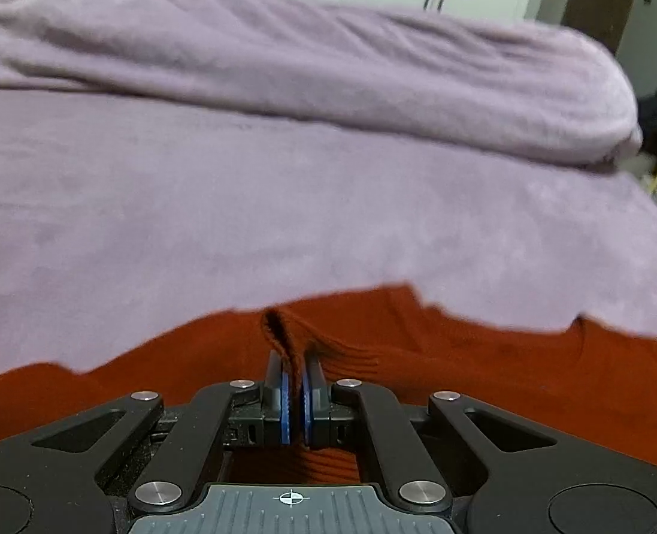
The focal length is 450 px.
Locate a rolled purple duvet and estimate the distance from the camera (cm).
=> <288, 62>, 54 centimetres
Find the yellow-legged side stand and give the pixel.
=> not visible
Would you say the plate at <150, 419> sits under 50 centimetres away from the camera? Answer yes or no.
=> not in this picture
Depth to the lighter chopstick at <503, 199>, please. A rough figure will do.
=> not visible
